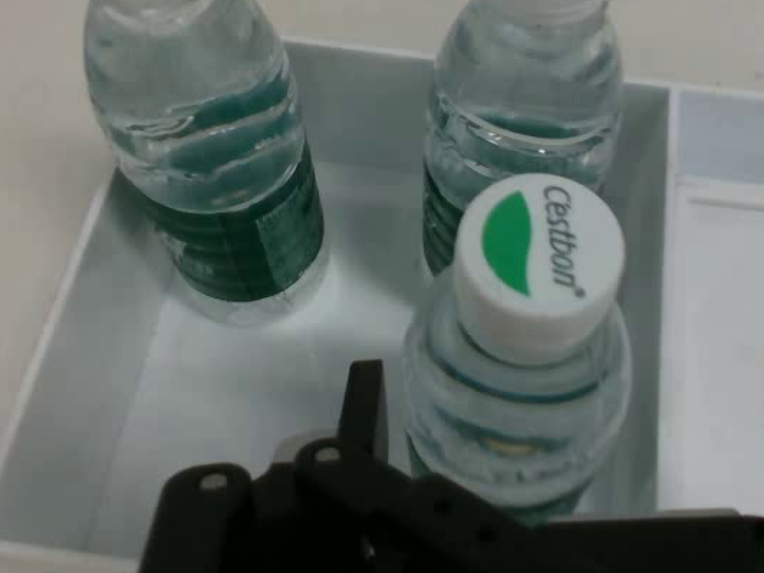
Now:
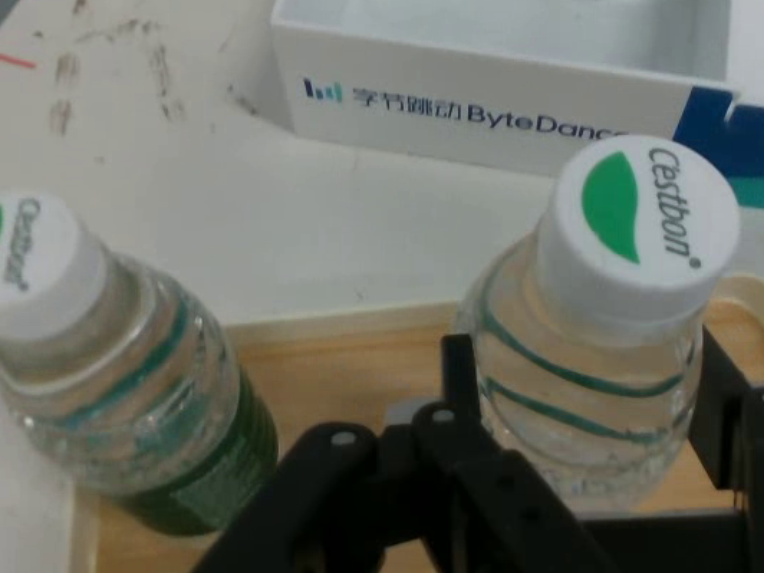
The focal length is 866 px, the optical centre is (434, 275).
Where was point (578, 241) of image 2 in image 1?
moved
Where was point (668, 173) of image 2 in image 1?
moved
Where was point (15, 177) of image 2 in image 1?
out of view
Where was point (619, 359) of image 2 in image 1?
moved
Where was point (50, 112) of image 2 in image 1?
out of view
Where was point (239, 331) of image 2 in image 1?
out of view
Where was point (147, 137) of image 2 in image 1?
out of view
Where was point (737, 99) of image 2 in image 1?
out of view
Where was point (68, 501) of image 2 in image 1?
out of view
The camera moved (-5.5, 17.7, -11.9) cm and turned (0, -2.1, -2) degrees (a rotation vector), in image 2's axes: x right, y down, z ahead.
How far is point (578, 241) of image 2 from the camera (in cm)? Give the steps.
Same point in image 1: it moved, so can't triangulate
Depth ~ 13.7 cm
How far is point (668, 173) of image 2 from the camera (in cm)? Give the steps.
Same point in image 1: it moved, so can't triangulate
Depth ~ 14.7 cm
